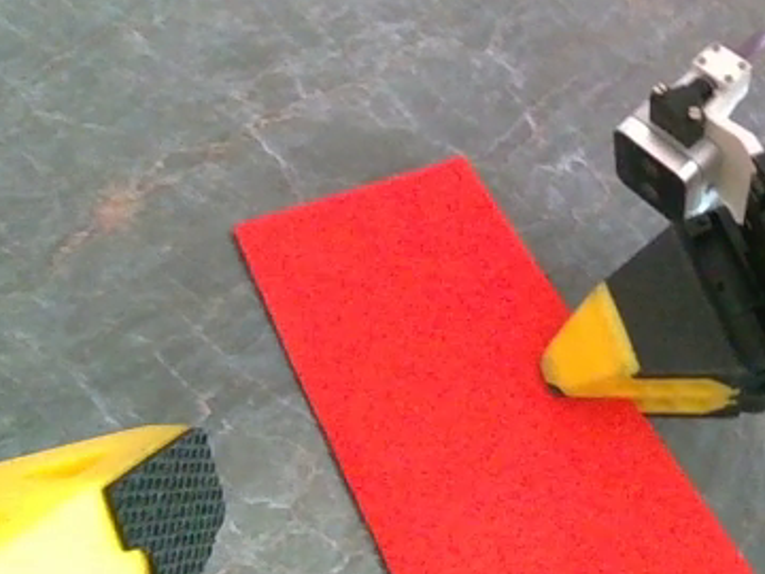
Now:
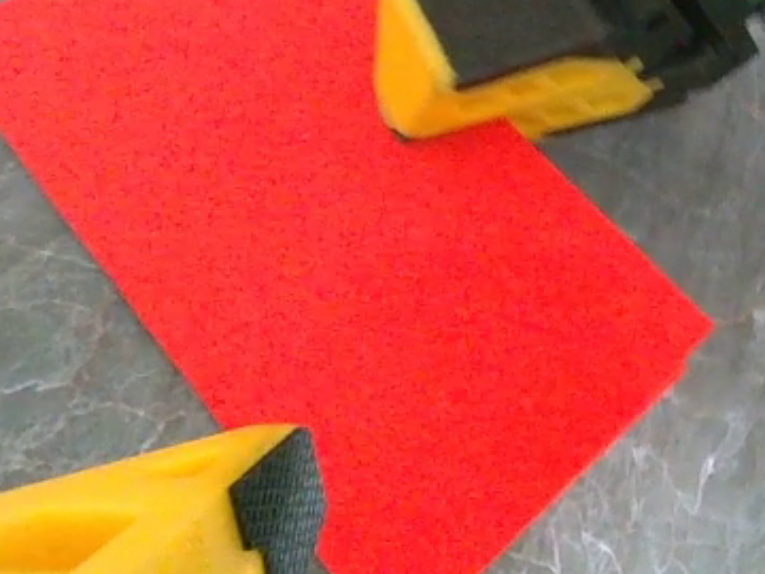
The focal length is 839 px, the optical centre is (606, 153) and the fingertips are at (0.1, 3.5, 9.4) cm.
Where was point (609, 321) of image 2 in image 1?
[680, 555]
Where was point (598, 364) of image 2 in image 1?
out of view
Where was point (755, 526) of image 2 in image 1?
out of view
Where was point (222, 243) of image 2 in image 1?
[413, 430]
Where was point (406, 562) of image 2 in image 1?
out of view
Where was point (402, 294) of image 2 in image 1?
[542, 496]
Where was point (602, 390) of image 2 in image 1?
out of view
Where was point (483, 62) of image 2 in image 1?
[658, 366]
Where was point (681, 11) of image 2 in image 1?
out of view
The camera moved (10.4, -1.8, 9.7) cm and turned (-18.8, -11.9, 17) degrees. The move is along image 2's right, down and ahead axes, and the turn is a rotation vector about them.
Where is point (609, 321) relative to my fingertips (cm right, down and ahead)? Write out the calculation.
Same point in image 1: (680, 555)
Lens distortion: small
With the camera's turn undone = (680, 555) rotated by (18.8, 11.9, -17) degrees = (918, 206)
Disparity in x = 918 - 609 = 309 px
Pixels from centre = 918 - 606 = 312 px
Depth = (focal length × move right - pixels from centre × move ahead) / disparity = (839 × 10.4 - 312 × 9.7) / 309 = (8725.6 - 3026.4) / 309 = 5699.2 / 309 = 18.4 cm
Right of the camera = (x - centre x) × depth / focal length = (609 - 606) × 18.4 / 839 = 0.1 cm
Down from the camera = (y - centre y) × depth / focal length = (321 - 153) × 18.4 / 839 = 3.7 cm
Offset = (right, down, depth) - fingertips = (0.1, 3.7, 18.4) - (0.1, 3.5, 9.4) = (0.0, 0.2, 9.0) cm
Between the fingers? no
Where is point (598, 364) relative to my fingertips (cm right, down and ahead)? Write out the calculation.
Same point in image 1: out of view, so can't triangulate
Estimated depth ≈ 17.9 cm
Right of the camera = (x - centre x) × depth / focal length = (598 - 606) × 17.9 / 839 = -0.2 cm
Down from the camera = (y - centre y) × depth / focal length = (364 - 153) × 17.9 / 839 = 4.5 cm
Offset = (right, down, depth) - fingertips = (-0.2, 4.5, 17.9) - (0.1, 3.5, 9.4) = (-0.3, 1.0, 8.5) cm
Between the fingers? no
